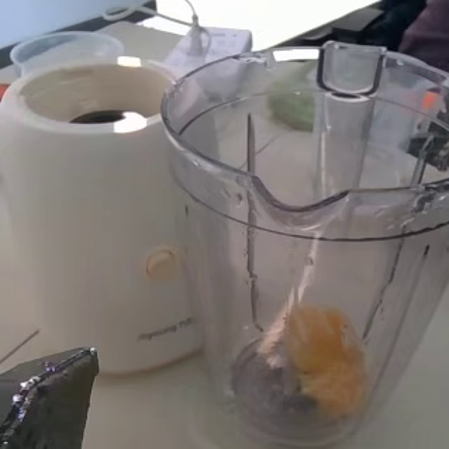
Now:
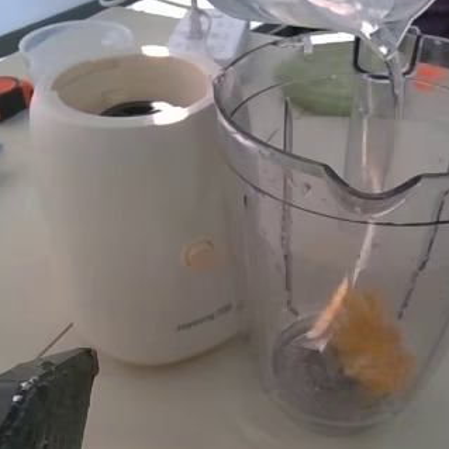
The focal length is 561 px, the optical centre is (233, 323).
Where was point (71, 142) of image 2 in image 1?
[32, 147]
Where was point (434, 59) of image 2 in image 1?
[397, 80]
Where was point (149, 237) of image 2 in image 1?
[109, 244]
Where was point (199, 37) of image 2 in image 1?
[198, 53]
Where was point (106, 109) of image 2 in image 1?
[77, 116]
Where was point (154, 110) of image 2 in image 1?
[120, 119]
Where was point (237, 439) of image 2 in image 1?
out of view
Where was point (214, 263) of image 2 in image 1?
[176, 274]
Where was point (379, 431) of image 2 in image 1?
out of view
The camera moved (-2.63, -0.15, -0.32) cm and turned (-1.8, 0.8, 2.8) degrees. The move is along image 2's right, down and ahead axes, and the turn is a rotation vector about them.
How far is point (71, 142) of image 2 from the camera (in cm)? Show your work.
Match in image 1: (32, 147)
Lens distortion: small
With the camera's turn undone = (32, 147) rotated by (1.8, -0.8, -2.8) degrees = (12, 137)
Shift in x = 12 - 71 = -59 px
Pixels from centre = 12 - 233 = -221 px
Depth = (focal length * move right - pixels from centre * move ahead) / shift = (561 * (-2.63) - (-221) * (-0.32)) / (-59) = (-1475.43 - 70.72) / (-59) = -1546.15 / (-59) = 26.2 cm
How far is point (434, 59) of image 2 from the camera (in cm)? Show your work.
Match in image 1: (397, 80)
Lens distortion: small
With the camera's turn undone = (397, 80) rotated by (1.8, -0.8, -2.8) degrees = (378, 52)
Shift in x = 378 - 434 = -56 px
Pixels from centre = 378 - 233 = 145 px
Depth = (focal length * move right - pixels from centre * move ahead) / shift = (561 * (-2.63) - 145 * (-0.32)) / (-56) = (-1475.43 - (-46.4)) / (-56) = -1429.03 / (-56) = 25.5 cm
